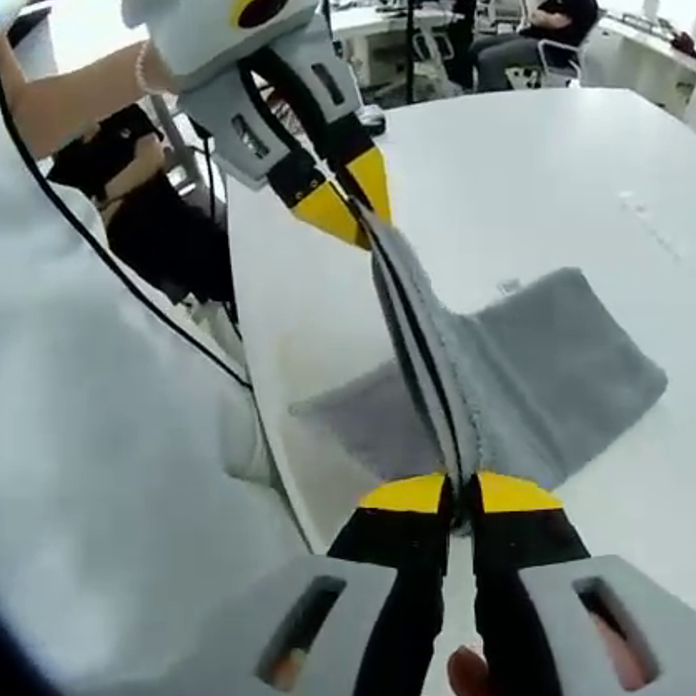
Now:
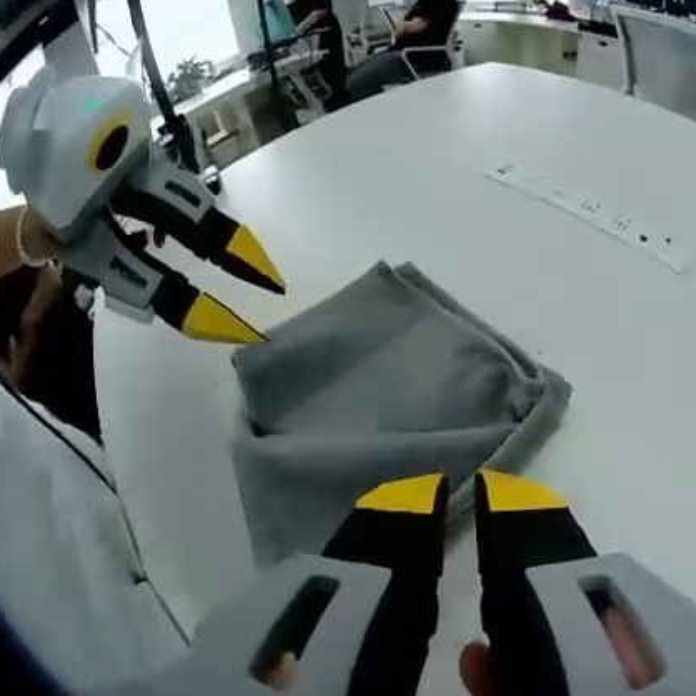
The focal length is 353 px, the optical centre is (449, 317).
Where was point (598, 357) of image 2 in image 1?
[681, 368]
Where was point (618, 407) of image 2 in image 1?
[686, 404]
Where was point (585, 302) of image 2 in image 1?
[680, 330]
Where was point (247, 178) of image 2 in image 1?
[412, 129]
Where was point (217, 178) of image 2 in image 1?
[383, 119]
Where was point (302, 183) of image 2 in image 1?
[472, 156]
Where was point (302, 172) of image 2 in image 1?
[470, 144]
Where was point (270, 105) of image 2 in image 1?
[389, 49]
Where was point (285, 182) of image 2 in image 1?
[455, 148]
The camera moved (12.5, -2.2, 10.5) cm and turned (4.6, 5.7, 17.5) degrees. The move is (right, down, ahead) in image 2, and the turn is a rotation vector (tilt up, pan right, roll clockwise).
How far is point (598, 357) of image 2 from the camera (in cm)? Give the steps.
Match in image 1: (681, 368)
Lens distortion: too large to triangulate
Estimated depth ≈ 25.6 cm
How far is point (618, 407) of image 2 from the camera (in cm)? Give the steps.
Match in image 1: (686, 404)
Lens distortion: too large to triangulate
Estimated depth ≈ 22.9 cm
